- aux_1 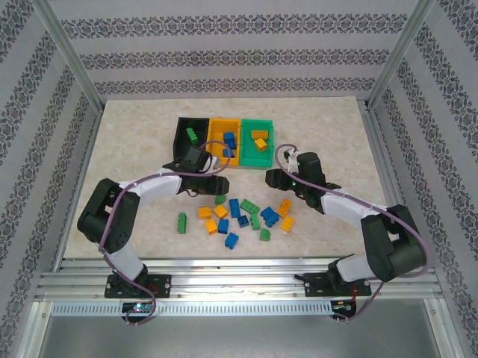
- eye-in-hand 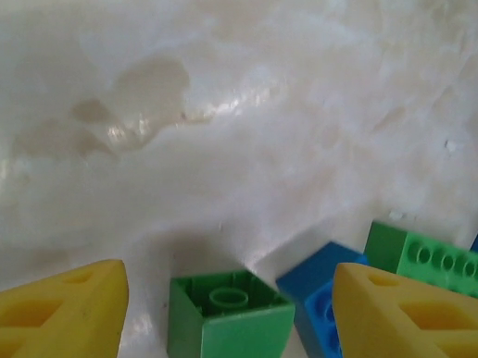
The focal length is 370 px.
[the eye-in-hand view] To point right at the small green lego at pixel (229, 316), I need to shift 0.0 centimeters to the left and 1.7 centimeters down.
